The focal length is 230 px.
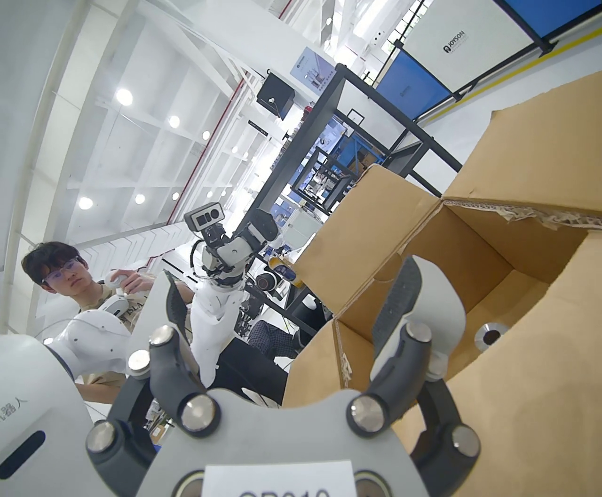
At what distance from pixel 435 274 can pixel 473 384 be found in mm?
122

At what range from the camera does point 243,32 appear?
129.53 inches

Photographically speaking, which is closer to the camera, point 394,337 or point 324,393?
point 394,337

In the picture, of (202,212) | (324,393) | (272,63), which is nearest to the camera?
(324,393)

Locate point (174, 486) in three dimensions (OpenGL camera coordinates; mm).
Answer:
(-26, -52, -47)

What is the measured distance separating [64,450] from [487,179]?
653mm

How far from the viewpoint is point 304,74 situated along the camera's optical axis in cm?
336.3

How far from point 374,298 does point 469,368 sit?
202 millimetres

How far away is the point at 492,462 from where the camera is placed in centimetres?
10.8

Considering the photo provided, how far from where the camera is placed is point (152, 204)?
5.00 metres

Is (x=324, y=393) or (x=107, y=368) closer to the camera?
(x=324, y=393)

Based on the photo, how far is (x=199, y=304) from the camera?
504mm

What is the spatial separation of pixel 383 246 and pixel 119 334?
1.899 ft

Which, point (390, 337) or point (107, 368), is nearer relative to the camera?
point (390, 337)

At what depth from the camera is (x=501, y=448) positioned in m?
0.11

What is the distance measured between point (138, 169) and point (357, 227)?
532.9cm

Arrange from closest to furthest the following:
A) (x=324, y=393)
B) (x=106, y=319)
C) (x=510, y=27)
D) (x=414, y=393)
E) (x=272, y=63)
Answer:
(x=414, y=393)
(x=324, y=393)
(x=106, y=319)
(x=510, y=27)
(x=272, y=63)

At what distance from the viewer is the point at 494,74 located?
89.36 inches

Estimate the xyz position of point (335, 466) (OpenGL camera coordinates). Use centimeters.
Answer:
(1.0, -5.0, -5.1)

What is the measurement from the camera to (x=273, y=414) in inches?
2.43

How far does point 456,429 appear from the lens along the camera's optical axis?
0.06 m

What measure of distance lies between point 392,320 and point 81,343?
2.013ft

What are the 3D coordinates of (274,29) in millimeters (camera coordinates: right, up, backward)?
(-260, 3315, -3214)
